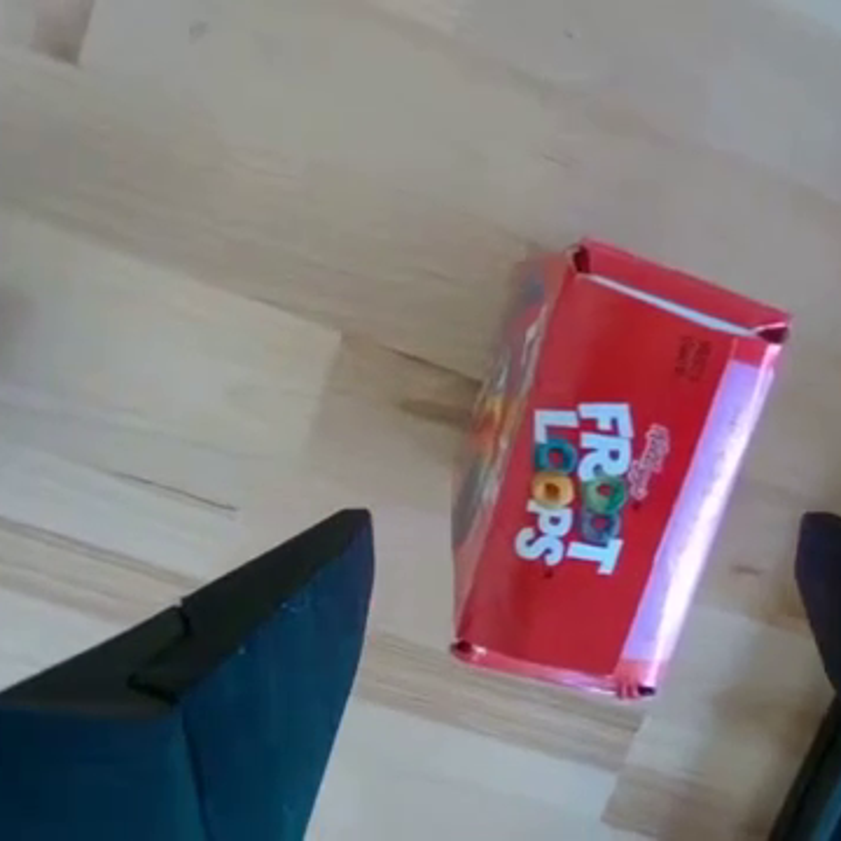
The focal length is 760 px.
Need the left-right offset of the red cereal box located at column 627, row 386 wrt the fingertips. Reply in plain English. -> Something like 0.7cm right.
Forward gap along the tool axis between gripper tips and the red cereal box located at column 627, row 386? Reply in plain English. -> I'd say 2.2cm.
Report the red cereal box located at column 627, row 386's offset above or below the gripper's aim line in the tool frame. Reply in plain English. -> 1.7cm up in the tool frame.
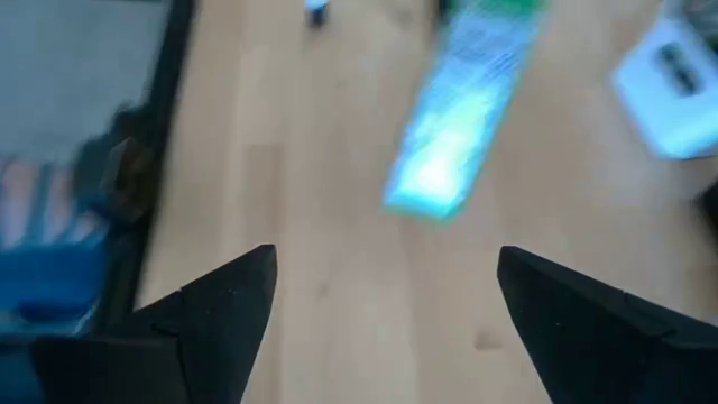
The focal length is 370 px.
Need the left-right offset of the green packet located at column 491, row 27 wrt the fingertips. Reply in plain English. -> Something like 4.8cm right.
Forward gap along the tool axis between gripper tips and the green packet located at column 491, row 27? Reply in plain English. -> I'd say 7.9cm.
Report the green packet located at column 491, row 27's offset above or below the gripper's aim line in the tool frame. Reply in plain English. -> 7.0cm up in the tool frame.
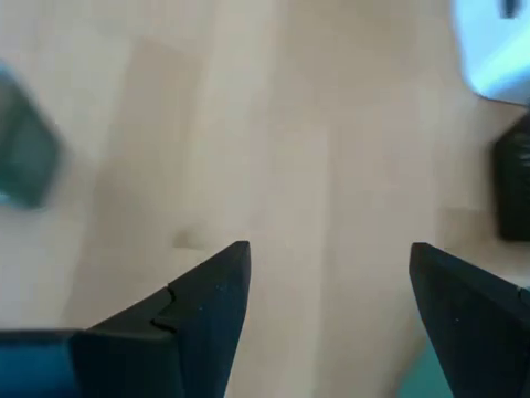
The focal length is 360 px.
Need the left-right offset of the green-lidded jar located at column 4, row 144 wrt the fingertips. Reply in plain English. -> Something like 12.0cm left.
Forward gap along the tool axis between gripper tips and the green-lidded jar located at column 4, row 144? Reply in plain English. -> I'd say 3.4cm.
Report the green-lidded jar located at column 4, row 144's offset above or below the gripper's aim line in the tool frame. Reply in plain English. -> 2.7cm up in the tool frame.
